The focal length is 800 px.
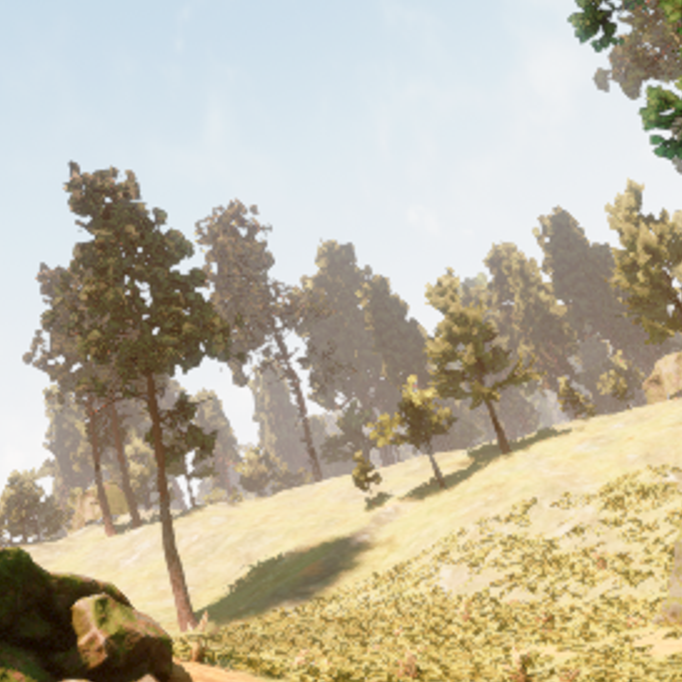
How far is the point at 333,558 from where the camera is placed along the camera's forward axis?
138ft

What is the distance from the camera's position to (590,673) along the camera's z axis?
17.5m

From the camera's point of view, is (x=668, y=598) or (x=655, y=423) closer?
(x=668, y=598)

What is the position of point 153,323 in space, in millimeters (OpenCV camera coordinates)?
(-8940, -964, 41947)

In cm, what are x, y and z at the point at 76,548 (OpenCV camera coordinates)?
(-2040, 1644, 6918)

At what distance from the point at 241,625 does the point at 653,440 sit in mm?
22293

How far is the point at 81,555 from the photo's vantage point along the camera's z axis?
210 ft

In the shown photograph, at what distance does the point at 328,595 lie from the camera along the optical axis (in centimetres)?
3761

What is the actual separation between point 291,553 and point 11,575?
35150 millimetres

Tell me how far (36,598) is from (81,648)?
1.06m

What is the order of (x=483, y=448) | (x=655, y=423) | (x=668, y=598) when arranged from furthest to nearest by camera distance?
(x=483, y=448) → (x=655, y=423) → (x=668, y=598)

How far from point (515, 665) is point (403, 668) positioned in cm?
284

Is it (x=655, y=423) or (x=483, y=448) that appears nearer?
(x=655, y=423)

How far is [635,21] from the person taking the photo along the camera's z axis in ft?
187

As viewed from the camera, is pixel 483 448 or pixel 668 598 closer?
pixel 668 598

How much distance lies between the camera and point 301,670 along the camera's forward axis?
17.3m

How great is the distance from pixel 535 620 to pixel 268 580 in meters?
20.8

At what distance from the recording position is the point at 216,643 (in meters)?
33.1

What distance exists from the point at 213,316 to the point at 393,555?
603 inches

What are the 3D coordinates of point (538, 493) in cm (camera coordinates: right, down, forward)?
(981, 739, 3824)

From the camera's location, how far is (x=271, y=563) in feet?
154

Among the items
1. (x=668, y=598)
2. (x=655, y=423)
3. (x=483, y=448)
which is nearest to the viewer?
(x=668, y=598)

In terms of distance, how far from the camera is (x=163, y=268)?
42254 millimetres
